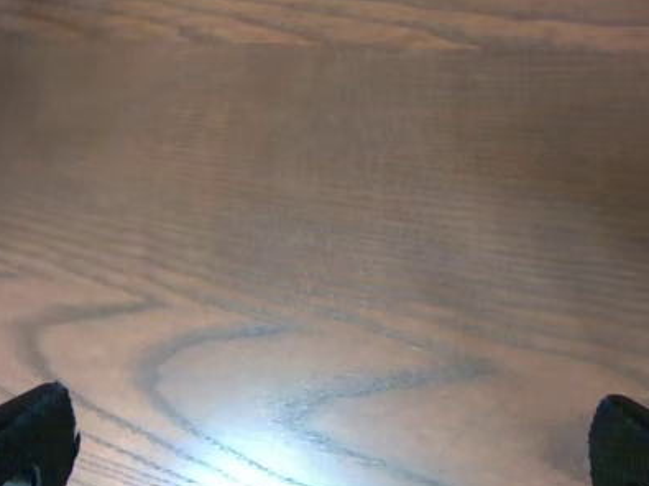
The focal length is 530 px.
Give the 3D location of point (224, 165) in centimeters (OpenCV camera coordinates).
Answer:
(-6.3, -5.0, 33.9)

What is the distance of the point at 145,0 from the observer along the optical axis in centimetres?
38.8

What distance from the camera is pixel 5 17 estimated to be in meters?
0.425

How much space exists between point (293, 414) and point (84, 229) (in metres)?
0.189

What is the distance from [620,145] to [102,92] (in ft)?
1.099

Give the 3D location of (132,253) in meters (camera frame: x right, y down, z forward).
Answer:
(-0.123, 0.007, 0.343)

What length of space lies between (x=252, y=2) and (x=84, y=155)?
15.7cm

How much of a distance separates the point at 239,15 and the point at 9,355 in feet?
0.902

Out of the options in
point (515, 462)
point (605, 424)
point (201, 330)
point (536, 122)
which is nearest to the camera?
point (605, 424)

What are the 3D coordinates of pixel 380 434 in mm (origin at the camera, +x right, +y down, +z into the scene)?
(29, 99, 277)

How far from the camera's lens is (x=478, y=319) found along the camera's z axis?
0.908ft

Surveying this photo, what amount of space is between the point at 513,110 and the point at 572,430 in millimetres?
170

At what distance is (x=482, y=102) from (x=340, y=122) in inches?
3.26

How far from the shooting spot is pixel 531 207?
28.1 centimetres

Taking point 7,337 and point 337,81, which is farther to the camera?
point 7,337

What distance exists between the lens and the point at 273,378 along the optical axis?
300 millimetres

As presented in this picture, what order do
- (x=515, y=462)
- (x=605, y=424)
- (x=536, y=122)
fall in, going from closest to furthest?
(x=605, y=424)
(x=515, y=462)
(x=536, y=122)

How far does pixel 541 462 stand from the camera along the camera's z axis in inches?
10.02

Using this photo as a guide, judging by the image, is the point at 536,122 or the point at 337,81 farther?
the point at 337,81

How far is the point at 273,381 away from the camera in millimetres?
299

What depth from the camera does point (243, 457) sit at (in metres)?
0.295

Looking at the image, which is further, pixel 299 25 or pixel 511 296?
pixel 299 25

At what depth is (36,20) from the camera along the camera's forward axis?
1.360 ft
